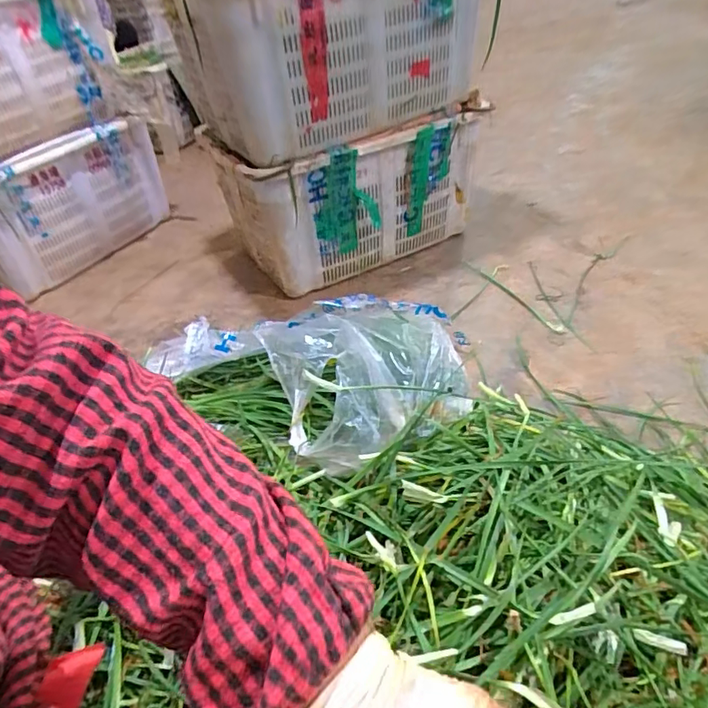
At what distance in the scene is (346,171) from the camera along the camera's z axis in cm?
117.5

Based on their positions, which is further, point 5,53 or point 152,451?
point 5,53

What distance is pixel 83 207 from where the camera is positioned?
155.3 cm

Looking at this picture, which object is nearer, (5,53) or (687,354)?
(687,354)

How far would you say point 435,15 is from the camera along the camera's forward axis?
3.362 ft

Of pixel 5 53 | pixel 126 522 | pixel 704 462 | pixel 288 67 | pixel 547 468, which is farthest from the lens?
pixel 5 53

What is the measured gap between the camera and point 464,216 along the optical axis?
1504 millimetres

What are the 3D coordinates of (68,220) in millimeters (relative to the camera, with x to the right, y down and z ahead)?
(-841, -394, 1517)

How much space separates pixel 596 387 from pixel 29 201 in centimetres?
153.0

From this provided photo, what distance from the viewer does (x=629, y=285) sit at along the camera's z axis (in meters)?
1.283

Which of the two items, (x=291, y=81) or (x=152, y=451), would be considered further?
(x=291, y=81)

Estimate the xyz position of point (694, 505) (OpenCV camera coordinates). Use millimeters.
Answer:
(503, 224, 762)

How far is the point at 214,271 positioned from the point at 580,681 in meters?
1.347

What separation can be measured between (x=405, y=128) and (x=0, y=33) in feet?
3.380

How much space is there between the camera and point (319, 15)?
95.9 cm

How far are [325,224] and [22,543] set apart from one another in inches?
43.14

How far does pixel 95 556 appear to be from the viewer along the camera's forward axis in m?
0.238

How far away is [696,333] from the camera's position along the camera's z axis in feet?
3.734

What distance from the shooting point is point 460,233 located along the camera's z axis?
1514mm

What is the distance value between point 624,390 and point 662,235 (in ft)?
2.151

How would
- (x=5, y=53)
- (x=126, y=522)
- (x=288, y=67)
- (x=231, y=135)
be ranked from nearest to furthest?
(x=126, y=522), (x=288, y=67), (x=231, y=135), (x=5, y=53)

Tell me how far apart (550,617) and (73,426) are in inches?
19.13

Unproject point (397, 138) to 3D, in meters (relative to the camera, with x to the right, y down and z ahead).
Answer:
(0.101, -0.507, 1.211)
